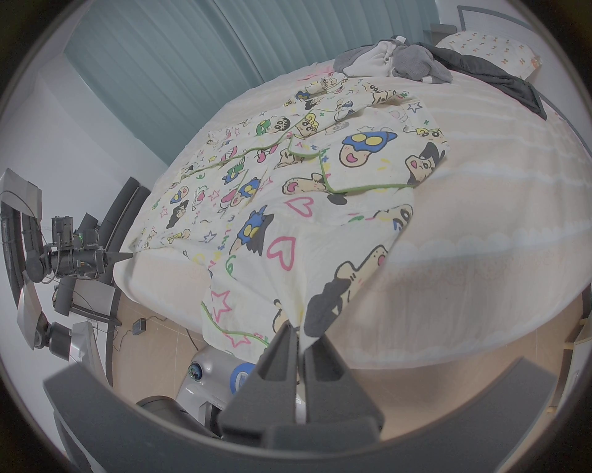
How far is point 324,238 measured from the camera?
10.1 cm

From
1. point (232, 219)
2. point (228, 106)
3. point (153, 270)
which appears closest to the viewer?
point (232, 219)

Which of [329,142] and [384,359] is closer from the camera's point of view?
[384,359]

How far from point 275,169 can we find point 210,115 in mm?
1832

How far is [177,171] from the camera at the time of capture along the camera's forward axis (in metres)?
0.489

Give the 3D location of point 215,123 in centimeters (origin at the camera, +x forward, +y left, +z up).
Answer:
(65.1, 40.9, 57.4)

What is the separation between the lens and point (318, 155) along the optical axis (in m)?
0.167

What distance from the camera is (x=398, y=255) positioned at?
99mm

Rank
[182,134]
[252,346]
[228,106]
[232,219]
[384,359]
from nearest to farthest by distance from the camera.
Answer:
[384,359]
[252,346]
[232,219]
[228,106]
[182,134]

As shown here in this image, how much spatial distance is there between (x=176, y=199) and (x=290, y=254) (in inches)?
13.93

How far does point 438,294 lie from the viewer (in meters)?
0.078

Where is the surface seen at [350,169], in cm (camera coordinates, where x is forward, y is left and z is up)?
(13.3, -4.9, 6.1)

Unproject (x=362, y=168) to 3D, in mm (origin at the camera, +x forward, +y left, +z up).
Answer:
(128, -59, 60)

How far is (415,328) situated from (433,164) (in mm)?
140

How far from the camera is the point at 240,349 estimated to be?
10.7cm

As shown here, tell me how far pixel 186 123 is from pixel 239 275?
2.119 metres

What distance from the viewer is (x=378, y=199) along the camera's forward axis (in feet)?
0.385

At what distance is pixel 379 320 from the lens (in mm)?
91

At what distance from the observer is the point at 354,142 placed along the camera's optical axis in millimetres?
134

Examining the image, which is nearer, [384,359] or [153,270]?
[384,359]

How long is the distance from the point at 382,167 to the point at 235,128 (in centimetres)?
43.6

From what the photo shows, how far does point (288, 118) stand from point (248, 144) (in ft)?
0.305
